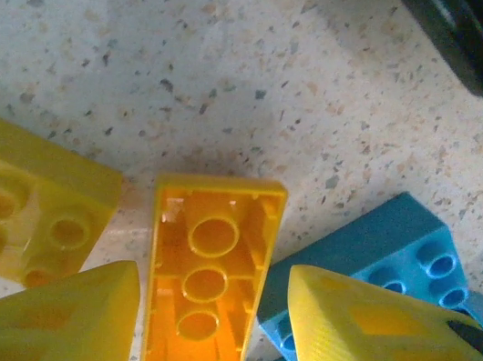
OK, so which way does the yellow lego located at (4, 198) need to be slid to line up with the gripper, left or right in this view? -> right
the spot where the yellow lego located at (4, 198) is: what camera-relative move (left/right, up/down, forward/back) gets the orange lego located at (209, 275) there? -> 0.047 meters left / 0.023 meters up / 0.017 meters back
